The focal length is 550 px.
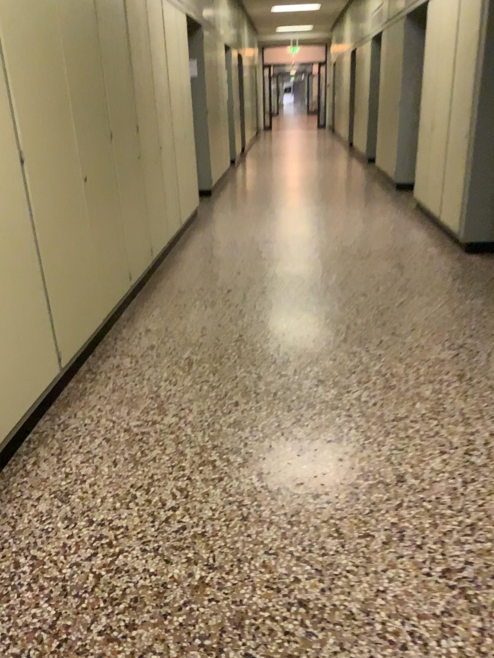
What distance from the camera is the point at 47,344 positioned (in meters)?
2.55

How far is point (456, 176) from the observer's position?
472 centimetres

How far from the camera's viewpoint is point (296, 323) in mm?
3576

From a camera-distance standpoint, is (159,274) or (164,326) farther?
(159,274)

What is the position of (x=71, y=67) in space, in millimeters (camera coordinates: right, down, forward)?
(-907, -1348, 2829)

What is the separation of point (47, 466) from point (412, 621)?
147cm

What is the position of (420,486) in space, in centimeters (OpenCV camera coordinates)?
(64, 58, 205)

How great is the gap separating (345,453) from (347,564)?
59 cm

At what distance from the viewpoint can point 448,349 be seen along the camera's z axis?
123 inches

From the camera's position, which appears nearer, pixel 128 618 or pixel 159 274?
pixel 128 618

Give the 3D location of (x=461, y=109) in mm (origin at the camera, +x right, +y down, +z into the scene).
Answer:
(1788, -1830, 4573)

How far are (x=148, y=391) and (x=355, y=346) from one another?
1.22 m

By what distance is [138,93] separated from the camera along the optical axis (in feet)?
13.6

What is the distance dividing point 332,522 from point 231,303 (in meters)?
2.27

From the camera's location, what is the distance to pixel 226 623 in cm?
156

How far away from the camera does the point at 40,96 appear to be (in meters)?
2.46

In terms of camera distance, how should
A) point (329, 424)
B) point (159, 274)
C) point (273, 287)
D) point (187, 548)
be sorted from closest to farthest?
point (187, 548) → point (329, 424) → point (273, 287) → point (159, 274)

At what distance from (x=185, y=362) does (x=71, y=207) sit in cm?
102

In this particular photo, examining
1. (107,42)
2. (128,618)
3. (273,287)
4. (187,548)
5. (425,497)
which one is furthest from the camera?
(273,287)

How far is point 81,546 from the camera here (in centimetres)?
184

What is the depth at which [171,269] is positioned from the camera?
186 inches

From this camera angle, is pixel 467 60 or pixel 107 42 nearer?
pixel 107 42

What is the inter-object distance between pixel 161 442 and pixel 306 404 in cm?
72
